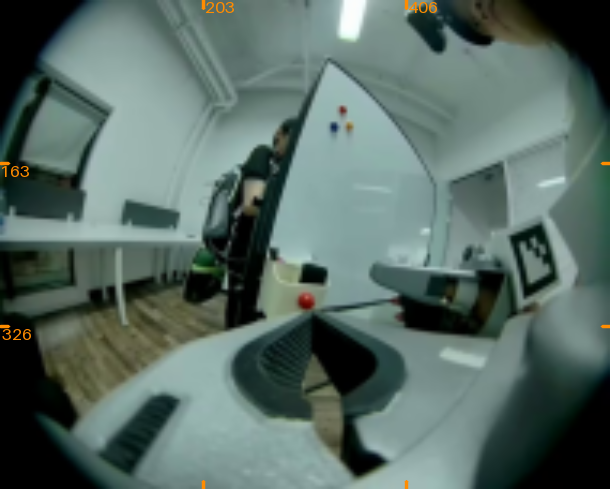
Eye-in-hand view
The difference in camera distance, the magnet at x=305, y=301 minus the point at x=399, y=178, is -0.320 m.
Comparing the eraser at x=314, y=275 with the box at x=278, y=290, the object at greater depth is the eraser.
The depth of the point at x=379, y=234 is 0.518 m.
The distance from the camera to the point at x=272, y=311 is 0.239 m.
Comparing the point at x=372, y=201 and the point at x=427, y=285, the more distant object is the point at x=372, y=201.
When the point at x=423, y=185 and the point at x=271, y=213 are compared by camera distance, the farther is the point at x=423, y=185.
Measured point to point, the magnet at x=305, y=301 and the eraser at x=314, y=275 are 0.060 m apart.
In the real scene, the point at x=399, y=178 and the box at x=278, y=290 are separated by 0.677 m, point to point.
